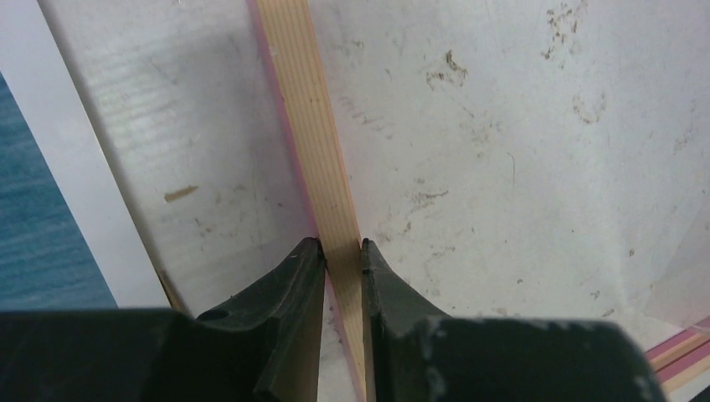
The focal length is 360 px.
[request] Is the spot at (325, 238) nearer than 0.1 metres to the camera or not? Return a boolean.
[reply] false
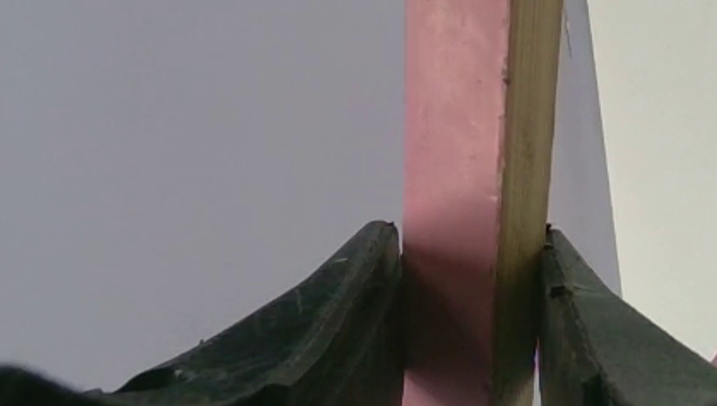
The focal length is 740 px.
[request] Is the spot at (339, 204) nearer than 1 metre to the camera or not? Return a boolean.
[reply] true
